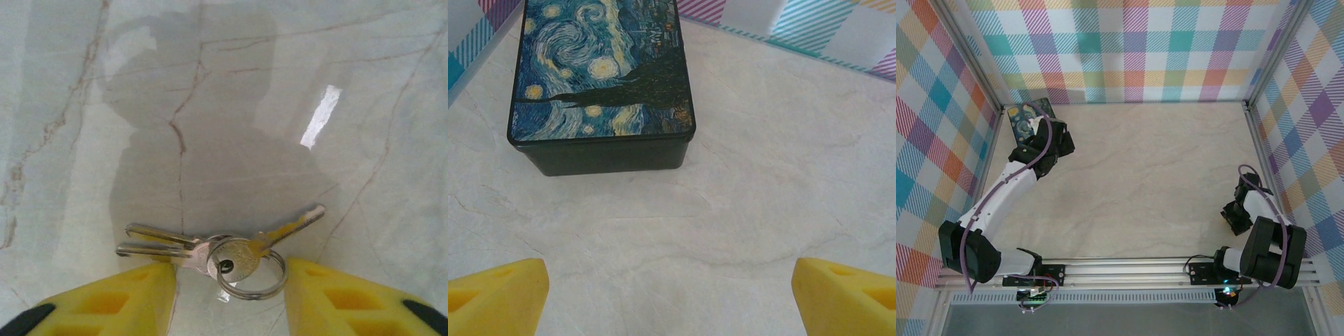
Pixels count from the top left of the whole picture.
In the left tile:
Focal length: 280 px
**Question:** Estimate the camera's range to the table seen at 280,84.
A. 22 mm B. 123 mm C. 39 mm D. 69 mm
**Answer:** D

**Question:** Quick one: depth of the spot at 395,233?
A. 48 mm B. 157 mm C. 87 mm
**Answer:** C

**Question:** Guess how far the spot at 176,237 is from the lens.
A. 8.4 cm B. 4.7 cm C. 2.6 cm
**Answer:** A

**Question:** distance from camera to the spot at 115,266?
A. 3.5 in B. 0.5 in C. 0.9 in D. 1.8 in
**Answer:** A

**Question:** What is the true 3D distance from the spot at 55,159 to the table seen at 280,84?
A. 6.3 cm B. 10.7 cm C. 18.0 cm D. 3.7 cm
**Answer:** A

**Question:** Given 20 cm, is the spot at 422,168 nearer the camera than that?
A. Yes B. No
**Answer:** A

